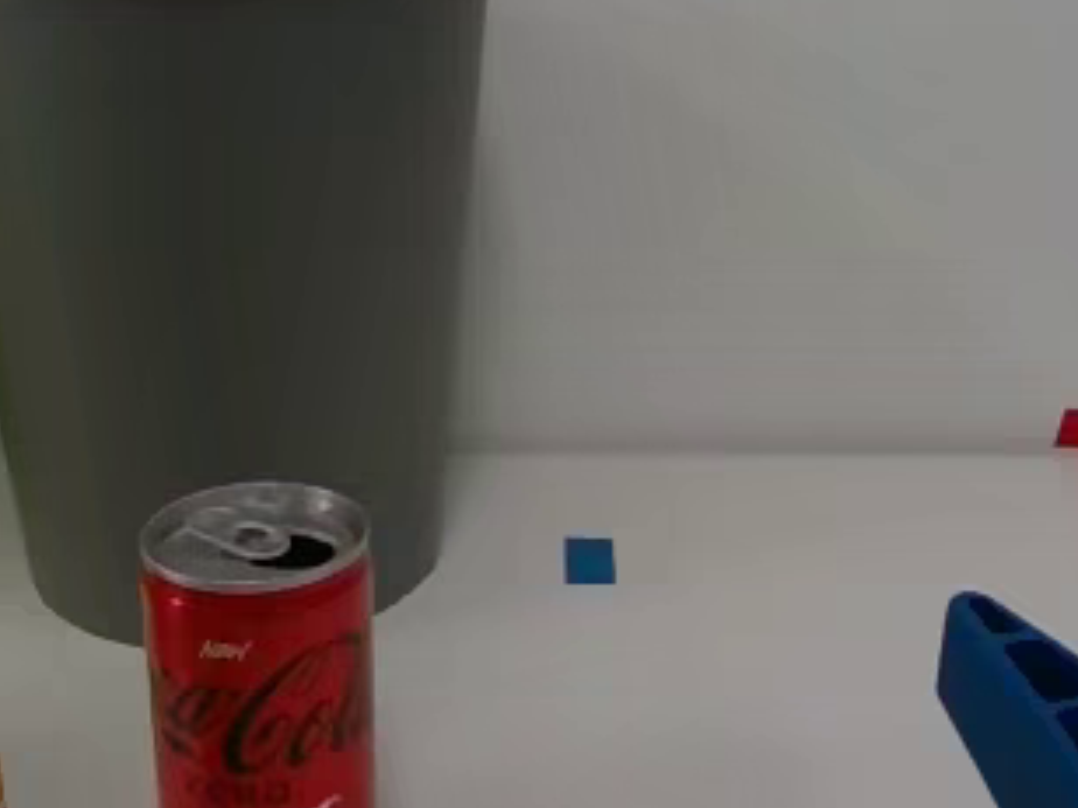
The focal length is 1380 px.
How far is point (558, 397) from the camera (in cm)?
62.8
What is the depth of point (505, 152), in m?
0.597
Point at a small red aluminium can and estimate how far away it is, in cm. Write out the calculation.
Position in the image: (260, 729)
Opposite edges: (153, 728), (374, 726)
Size in pixels = √((374 − 153)² + (728 − 726)²) = 221 px
True size ≈ 5.1 cm
Depth = focal length × true size / size in pixels = 1380 × 5.1 / 221 = 31.8 cm
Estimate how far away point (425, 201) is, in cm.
45.4
